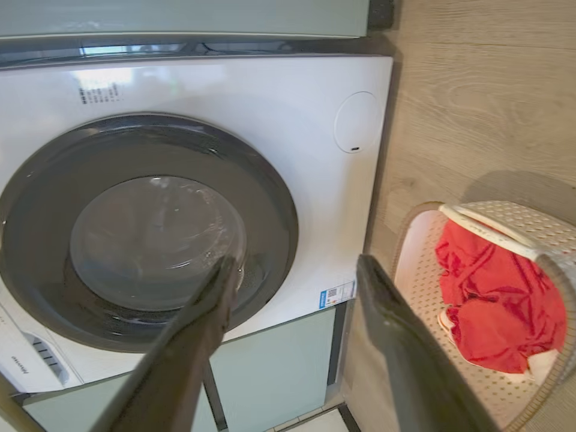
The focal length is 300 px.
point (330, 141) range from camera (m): 0.566
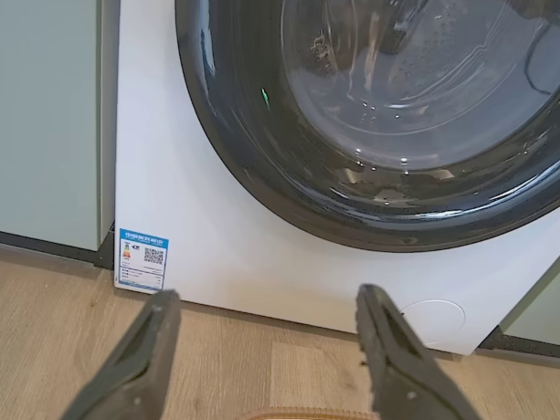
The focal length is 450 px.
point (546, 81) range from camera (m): 0.468
